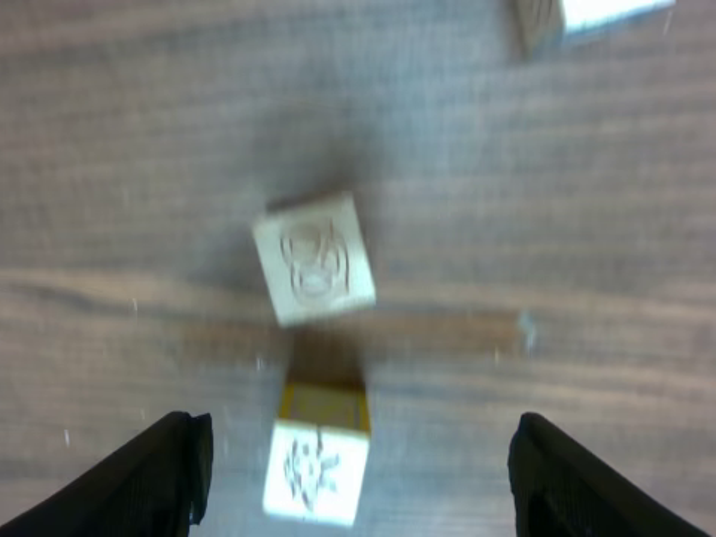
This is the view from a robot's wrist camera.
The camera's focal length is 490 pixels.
The straight-line distance between the gripper tips and the skewed numbered cube at x=309, y=245 is 5.6 centimetres.
